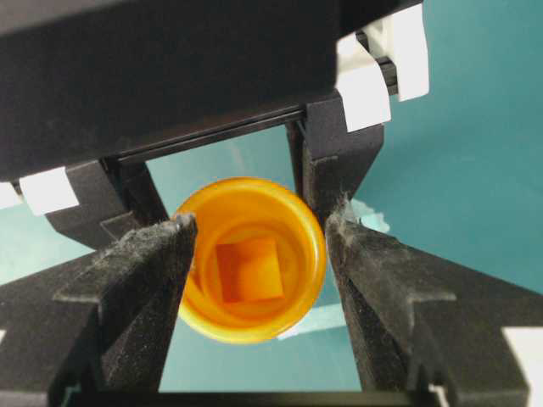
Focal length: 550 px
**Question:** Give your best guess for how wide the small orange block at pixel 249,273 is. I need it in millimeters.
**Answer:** 22

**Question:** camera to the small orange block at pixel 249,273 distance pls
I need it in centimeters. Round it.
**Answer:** 20

